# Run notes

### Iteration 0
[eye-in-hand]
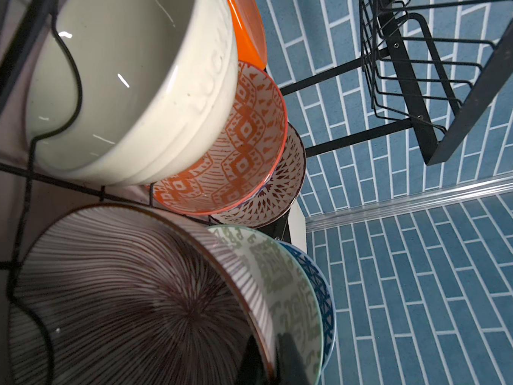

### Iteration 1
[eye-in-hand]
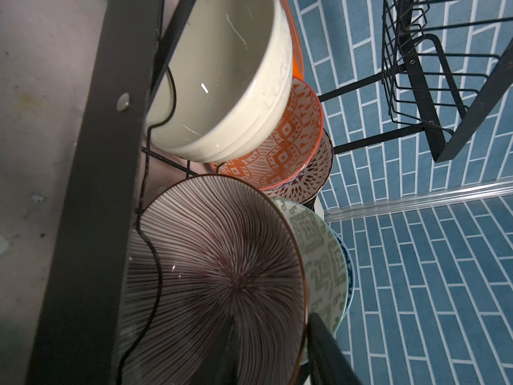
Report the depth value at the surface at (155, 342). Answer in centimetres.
12.1 centimetres
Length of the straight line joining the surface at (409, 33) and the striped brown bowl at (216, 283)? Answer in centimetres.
38.7 centimetres
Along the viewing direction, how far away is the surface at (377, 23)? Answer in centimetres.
41.4 centimetres
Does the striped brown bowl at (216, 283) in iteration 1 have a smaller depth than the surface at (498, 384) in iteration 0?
yes
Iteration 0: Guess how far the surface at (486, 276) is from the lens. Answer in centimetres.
53.1 centimetres
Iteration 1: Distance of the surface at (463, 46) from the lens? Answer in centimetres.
40.7 centimetres
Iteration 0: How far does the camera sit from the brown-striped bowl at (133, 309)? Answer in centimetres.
12.5 centimetres
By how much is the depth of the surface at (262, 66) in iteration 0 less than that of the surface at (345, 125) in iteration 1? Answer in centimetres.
33.2 centimetres
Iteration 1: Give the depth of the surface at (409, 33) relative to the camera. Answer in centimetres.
29.7 centimetres
